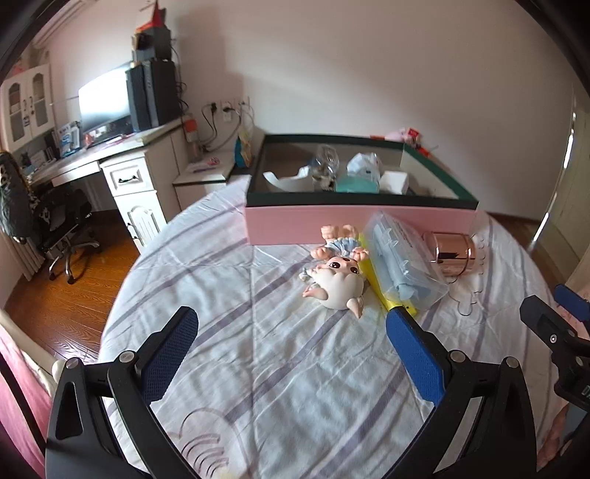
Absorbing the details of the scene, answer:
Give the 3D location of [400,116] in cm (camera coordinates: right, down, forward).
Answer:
(68.3, -77.8, 113.0)

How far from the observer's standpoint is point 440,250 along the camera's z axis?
17.5cm

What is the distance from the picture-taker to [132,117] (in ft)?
2.636

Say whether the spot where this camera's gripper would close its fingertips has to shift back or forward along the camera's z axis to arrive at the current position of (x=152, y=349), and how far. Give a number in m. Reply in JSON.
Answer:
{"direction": "back", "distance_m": 0.063}

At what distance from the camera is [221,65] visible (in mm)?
948

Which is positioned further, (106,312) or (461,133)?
(461,133)

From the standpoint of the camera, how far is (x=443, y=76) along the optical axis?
0.900 meters

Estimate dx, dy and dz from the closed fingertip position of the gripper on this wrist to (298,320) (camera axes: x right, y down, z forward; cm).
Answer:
(0.7, 2.5, 3.6)

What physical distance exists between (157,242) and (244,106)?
1.187 metres

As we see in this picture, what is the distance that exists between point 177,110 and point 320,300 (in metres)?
1.328

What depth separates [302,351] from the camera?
146 millimetres

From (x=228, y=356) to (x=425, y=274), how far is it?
15.4cm

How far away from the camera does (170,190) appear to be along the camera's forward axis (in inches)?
39.94

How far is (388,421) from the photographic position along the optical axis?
0.100 meters

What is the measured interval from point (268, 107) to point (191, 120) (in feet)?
1.467

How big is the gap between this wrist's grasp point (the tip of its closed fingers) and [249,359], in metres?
0.054

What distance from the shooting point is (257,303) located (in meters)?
0.178

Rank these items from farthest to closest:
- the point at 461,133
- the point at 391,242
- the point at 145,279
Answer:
the point at 461,133 > the point at 145,279 > the point at 391,242

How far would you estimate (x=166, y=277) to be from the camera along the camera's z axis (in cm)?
19.5

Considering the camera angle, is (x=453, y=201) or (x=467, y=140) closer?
(x=453, y=201)

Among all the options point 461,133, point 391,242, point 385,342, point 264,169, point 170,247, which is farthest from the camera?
point 461,133

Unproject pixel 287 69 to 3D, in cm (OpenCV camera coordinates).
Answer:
(-1.7, -95.2, 98.7)

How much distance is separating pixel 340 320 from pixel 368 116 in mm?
1343

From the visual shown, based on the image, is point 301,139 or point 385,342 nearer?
point 385,342

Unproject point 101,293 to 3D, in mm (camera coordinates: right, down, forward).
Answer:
(-1123, 303, 981)

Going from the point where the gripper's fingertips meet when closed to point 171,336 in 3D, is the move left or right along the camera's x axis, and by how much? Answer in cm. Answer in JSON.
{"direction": "left", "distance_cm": 4.8}

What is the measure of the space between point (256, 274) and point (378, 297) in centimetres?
11.0
